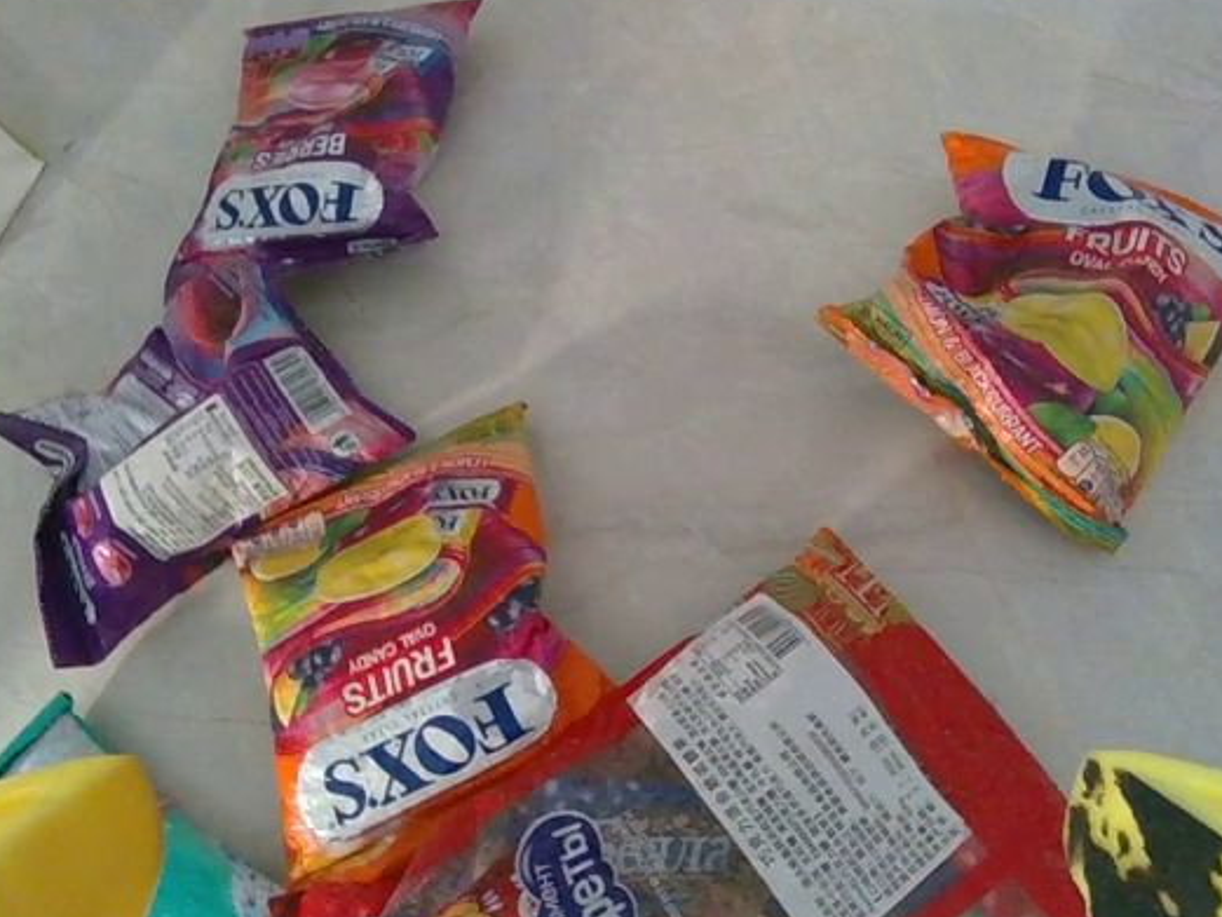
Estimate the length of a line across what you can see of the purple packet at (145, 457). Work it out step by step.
Actual span ≈ 13.6 cm
Edges: (36, 535), (316, 337)
Apparent span = √((316 − 36)² + (535 − 337)²) = 343 px
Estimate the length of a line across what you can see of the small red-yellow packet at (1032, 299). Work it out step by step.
Actual span ≈ 11.0 cm
Edges: (924, 235), (1194, 397)
Apparent span = √((1194 − 924)² + (397 − 235)²) = 315 px
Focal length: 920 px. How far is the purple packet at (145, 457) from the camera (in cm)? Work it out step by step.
Depth = focal length × actual span / apparent span = 920 × 13.6 / 343 = 36.5 cm
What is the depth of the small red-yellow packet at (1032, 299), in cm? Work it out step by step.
Depth = focal length × actual span / apparent span = 920 × 11.0 / 315 = 32.1 cm
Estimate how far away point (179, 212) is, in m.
0.468
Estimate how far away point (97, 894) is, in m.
0.083
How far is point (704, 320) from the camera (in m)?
0.392
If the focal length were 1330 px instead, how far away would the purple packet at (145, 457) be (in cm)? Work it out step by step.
Depth = focal length × actual span / apparent span = 1330 × 13.6 / 343 = 52.7 cm
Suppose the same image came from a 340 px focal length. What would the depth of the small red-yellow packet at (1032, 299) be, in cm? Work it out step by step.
Depth = focal length × actual span / apparent span = 340 × 11.0 / 315 = 11.9 cm
